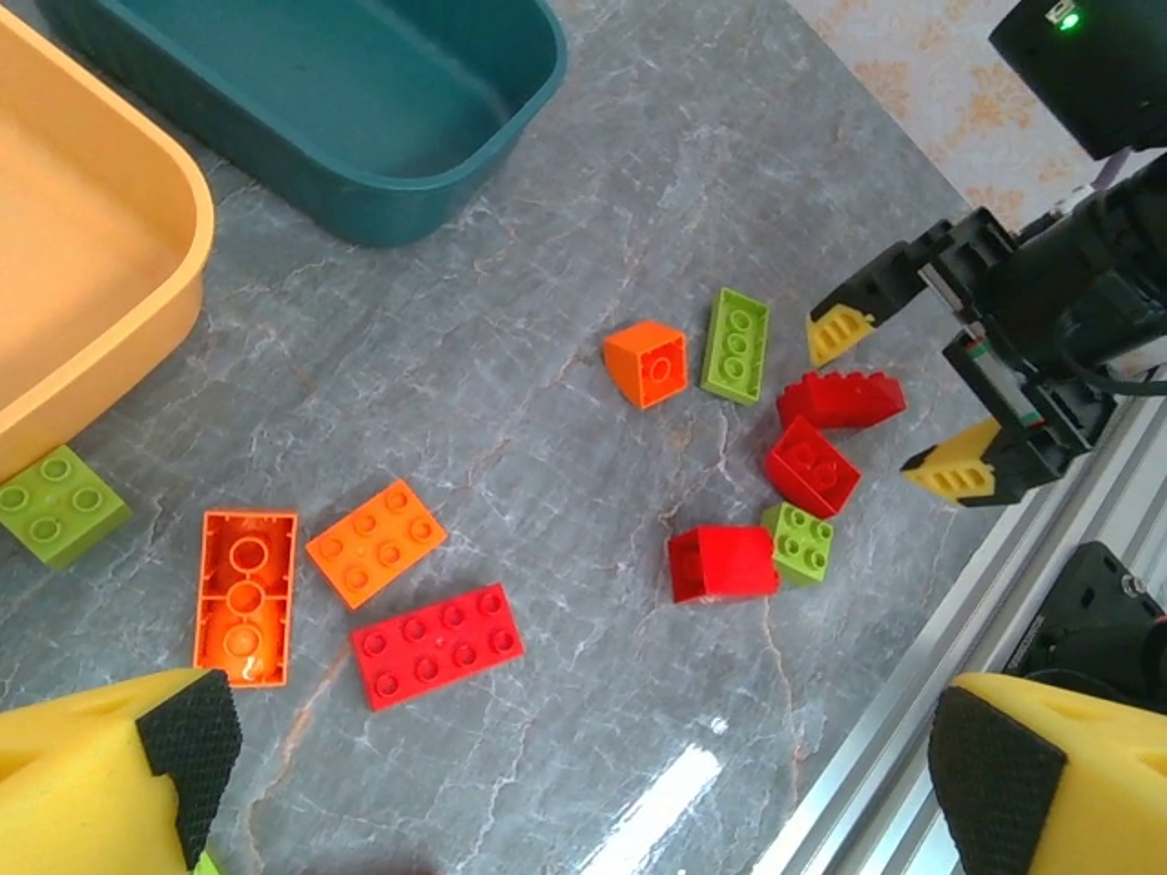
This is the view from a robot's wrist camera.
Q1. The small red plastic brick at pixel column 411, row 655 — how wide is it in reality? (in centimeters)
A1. 3.0

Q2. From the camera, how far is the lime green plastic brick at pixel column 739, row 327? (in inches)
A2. 16.3

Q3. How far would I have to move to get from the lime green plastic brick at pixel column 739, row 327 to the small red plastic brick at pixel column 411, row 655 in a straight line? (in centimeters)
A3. 25.5

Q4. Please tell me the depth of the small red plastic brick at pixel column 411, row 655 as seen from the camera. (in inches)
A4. 11.1

